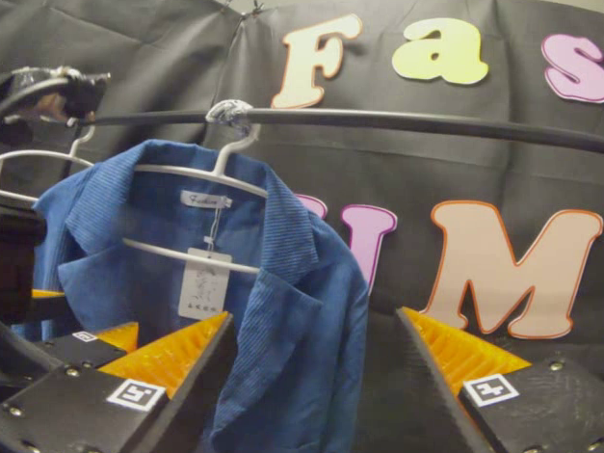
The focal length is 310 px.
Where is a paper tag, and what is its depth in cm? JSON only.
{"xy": [201, 200], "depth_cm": 30.9}
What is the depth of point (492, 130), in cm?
23.4
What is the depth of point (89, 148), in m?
0.603
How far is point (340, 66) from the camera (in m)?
0.823
